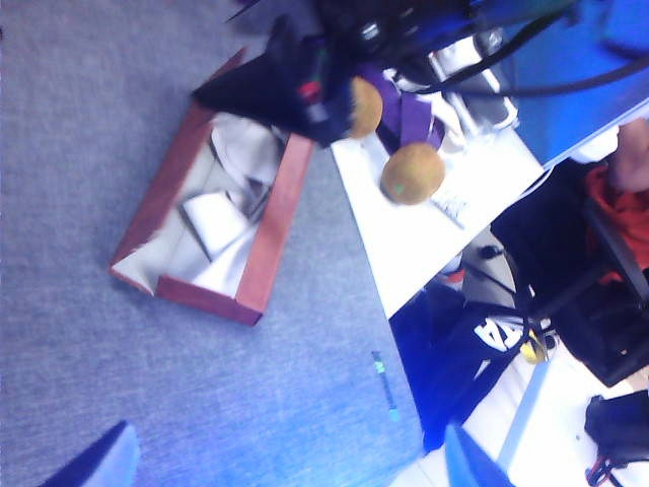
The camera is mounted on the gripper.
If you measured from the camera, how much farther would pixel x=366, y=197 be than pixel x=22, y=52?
16.8 cm.

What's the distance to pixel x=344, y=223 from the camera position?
37.7 cm, roughly.

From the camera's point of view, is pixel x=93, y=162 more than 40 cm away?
No.

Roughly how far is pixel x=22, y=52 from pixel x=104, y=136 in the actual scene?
My estimate is 6.9 cm.

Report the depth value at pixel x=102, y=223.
Its depth is about 26.9 cm.

